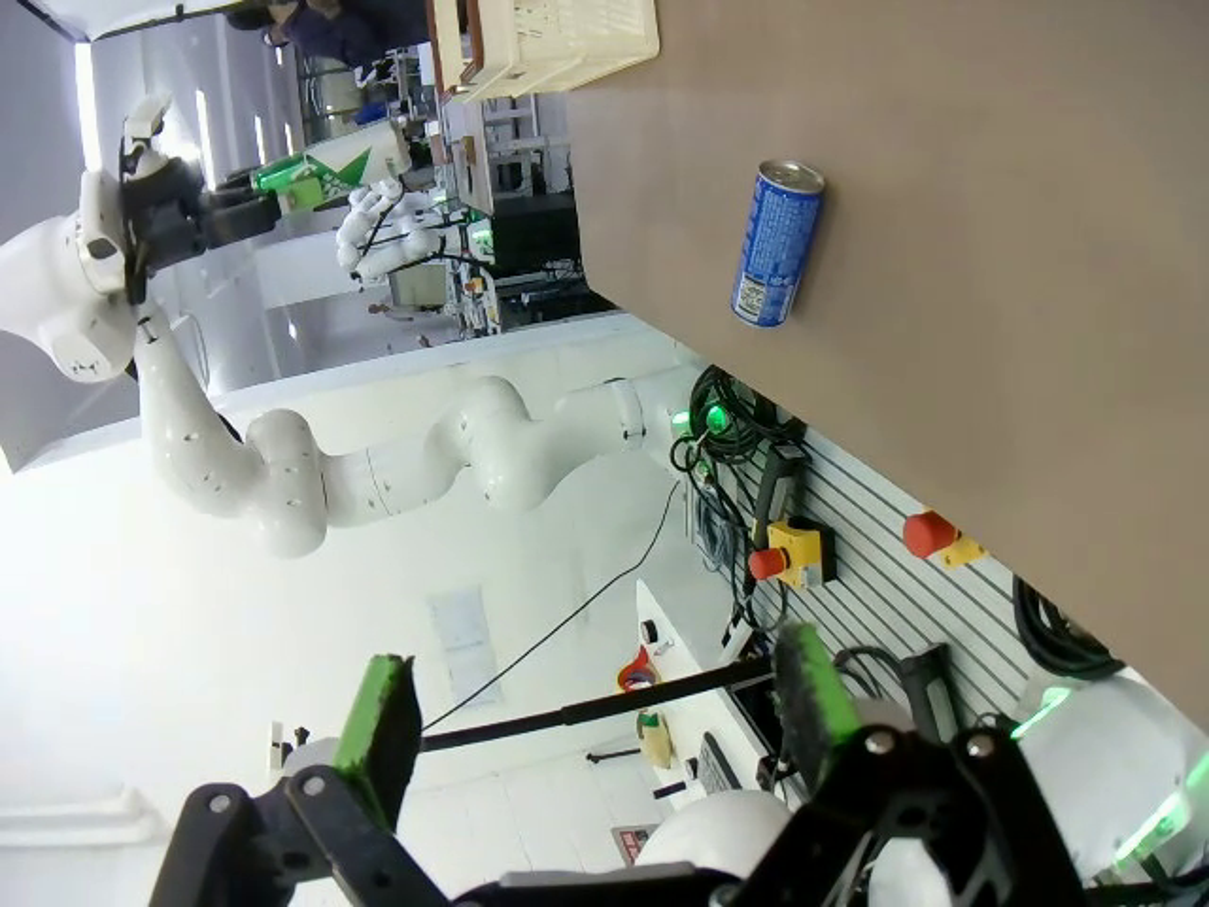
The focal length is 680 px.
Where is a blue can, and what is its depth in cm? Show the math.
Pixel: (777, 240)
Edge pixels: (745, 236), (810, 252)
Span in pixels = √((810 - 745)² + (252 - 236)²) = 67 px
Physical span ≈ 5.2 cm
Distance from the camera = focal length · physical span / span in pixels = 680 · 5.2 / 67 = 52.8 cm
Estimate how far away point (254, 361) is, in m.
4.64
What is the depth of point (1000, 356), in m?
0.35
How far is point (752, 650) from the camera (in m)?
1.10
